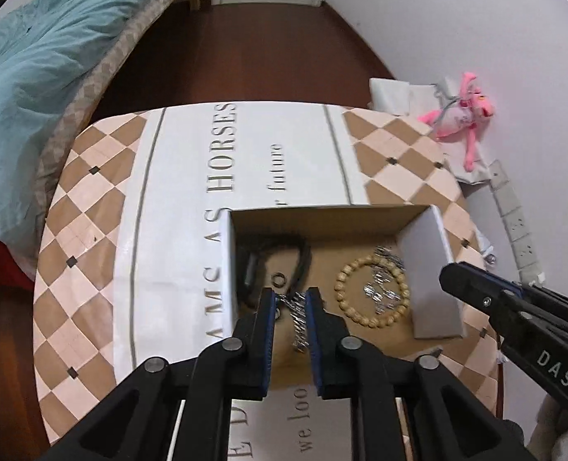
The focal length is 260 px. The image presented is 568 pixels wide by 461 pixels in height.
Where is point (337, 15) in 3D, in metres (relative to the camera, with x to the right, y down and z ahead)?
(0.406, -1.643, 1.392)

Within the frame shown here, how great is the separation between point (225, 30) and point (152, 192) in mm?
1566

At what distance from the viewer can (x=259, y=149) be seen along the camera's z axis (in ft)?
0.931

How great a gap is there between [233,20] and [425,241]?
1.886m

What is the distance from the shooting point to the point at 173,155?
0.268 m

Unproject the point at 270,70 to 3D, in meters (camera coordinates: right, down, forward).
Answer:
(-0.068, -0.764, 1.041)

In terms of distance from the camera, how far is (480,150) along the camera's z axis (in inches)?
24.92

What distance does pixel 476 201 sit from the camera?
0.700m

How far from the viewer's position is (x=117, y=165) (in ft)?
0.838

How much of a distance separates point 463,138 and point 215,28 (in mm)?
1552

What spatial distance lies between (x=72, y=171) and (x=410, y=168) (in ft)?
1.497

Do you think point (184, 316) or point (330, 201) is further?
point (330, 201)

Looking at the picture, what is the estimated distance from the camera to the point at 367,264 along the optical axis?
241mm

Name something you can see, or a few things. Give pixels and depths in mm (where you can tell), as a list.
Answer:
- open white cardboard box [429, 279]: 202 mm
- wooden bead bracelet [371, 293]
- teal quilt [16, 72]
- white lettered runner [243, 155]: 278 mm
- black band [303, 254]
- small dark ring [278, 279]

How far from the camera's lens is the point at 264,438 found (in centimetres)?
16.9

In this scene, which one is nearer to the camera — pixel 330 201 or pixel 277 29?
pixel 330 201

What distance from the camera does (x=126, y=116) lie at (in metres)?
0.287

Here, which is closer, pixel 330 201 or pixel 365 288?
pixel 365 288
